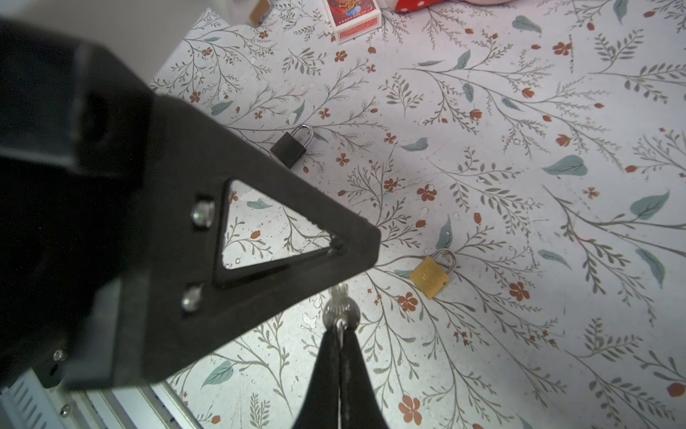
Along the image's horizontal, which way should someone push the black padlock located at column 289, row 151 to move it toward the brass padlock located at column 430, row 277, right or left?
right
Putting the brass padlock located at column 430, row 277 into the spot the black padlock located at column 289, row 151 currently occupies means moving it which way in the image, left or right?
left
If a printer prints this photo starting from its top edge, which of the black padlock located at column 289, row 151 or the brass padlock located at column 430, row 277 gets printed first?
the black padlock
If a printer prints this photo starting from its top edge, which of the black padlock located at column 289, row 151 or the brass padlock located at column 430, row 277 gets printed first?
the black padlock
